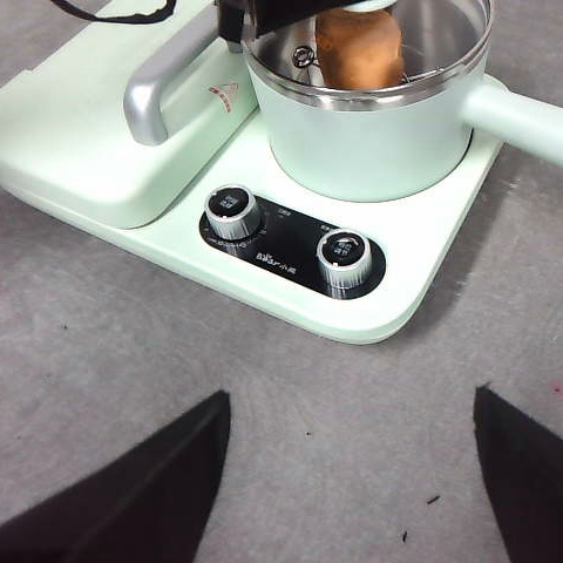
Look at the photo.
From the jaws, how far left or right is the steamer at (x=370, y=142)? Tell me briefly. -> Probably 11 mm right.
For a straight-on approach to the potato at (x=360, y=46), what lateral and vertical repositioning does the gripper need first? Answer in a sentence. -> The offset is 6 mm right and 88 mm up.
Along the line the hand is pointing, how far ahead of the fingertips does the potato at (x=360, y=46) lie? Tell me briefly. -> Looks like 249 mm.
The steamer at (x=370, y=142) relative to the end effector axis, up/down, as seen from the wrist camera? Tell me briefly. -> Around 34 mm up, I think.
